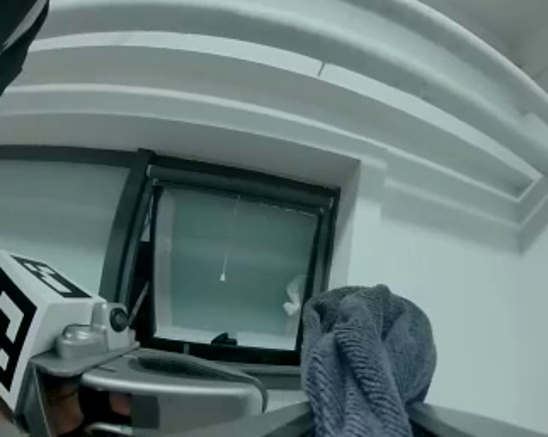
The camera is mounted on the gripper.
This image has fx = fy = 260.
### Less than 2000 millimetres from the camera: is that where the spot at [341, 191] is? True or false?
true

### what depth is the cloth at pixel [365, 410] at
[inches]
Depth: 2.6 inches.

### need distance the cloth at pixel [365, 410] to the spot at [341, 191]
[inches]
Around 46.7 inches.

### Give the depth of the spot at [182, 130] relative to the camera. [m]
It's 1.114 metres away.

